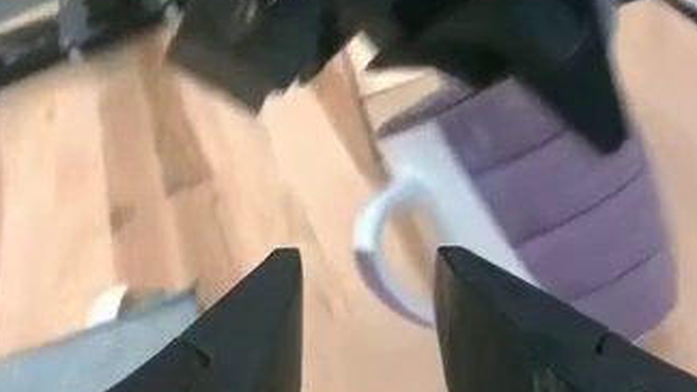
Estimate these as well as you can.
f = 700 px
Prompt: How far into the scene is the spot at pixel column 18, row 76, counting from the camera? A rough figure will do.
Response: Roughly 70 cm

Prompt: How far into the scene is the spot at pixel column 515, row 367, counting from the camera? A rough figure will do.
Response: Roughly 8 cm

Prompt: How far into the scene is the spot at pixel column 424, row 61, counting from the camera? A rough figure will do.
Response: Roughly 23 cm

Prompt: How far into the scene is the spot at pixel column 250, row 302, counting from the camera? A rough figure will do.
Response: Roughly 8 cm

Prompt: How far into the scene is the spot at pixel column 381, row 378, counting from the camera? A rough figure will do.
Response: Roughly 35 cm

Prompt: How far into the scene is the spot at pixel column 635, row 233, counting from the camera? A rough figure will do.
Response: Roughly 24 cm

